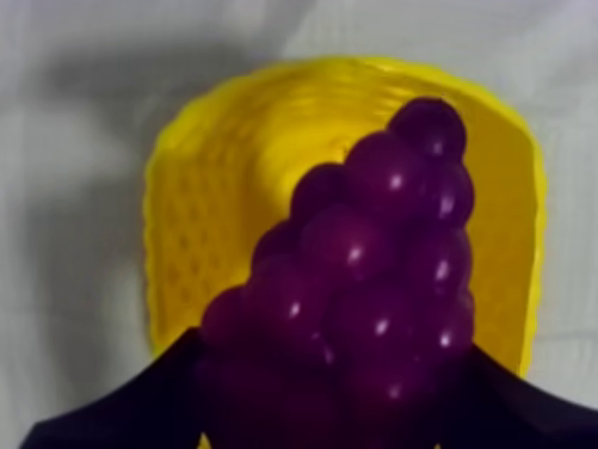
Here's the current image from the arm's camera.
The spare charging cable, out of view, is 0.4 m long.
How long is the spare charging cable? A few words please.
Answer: 0.4 m long
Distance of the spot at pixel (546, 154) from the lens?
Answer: 29.6 centimetres.
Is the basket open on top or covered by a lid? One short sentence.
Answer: The basket is open, with no lid on it.
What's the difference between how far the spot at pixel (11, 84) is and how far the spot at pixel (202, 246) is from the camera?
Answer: 5.9 centimetres more distance.
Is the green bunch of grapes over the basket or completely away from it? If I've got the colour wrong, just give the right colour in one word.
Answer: Purple
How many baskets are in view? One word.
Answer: One
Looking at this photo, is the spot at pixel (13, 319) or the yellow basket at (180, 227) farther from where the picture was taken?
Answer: Probably the spot at pixel (13, 319).
